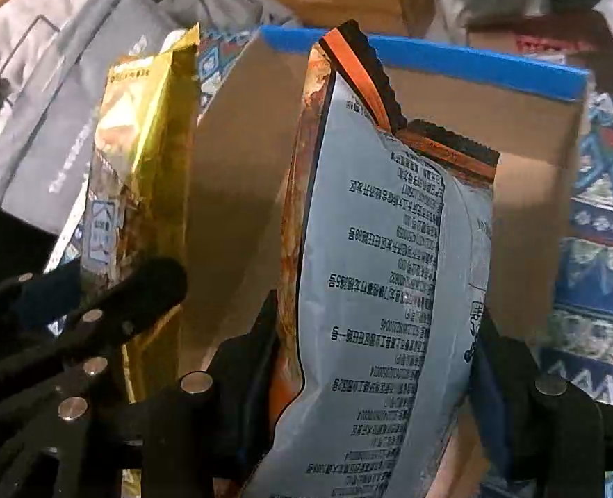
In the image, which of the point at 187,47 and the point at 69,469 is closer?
the point at 69,469

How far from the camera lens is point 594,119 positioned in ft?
0.81

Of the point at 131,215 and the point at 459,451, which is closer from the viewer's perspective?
the point at 131,215

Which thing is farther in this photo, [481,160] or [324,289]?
[481,160]

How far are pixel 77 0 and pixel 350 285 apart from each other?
56.9 centimetres

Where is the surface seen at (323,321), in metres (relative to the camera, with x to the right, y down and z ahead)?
(0.003, 0.013, 0.074)

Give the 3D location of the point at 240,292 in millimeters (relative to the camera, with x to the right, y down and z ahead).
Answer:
(-54, 36, 347)

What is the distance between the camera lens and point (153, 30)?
486 mm

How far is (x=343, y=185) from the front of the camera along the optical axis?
2.99 inches

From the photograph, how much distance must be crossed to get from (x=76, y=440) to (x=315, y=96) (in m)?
0.08

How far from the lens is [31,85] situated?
0.40m

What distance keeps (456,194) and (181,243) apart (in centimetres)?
10.9

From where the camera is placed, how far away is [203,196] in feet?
0.95

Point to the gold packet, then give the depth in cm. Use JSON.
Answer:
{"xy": [140, 178], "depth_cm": 14.3}

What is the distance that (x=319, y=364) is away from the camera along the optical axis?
0.07 metres

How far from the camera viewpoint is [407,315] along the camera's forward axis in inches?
3.22

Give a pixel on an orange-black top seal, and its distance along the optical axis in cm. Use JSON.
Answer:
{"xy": [361, 78], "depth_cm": 8.2}

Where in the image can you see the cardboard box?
(507,164)

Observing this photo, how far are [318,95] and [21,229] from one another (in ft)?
1.89

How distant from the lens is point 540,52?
20.31 inches
